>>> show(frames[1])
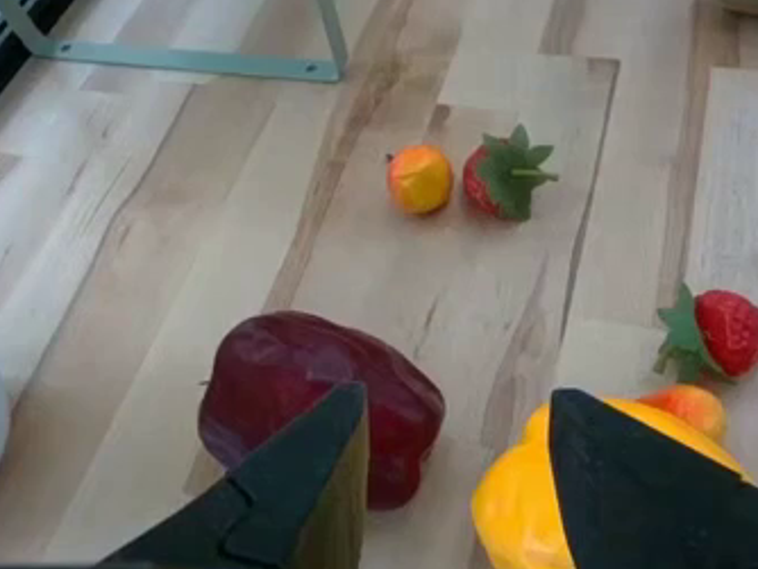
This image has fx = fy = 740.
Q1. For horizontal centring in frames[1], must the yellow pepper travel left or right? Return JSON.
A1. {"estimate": "left"}

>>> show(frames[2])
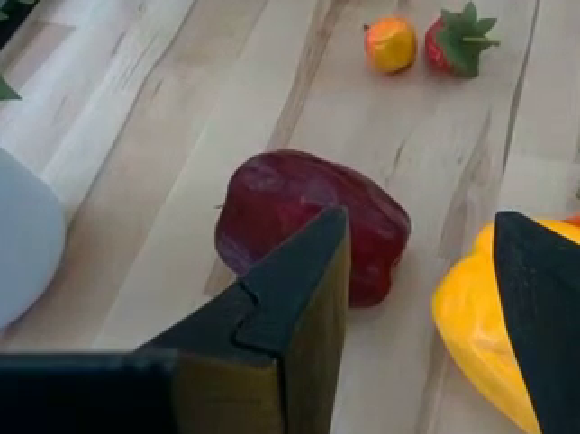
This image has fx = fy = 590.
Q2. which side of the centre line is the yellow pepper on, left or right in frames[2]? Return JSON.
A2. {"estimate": "right"}

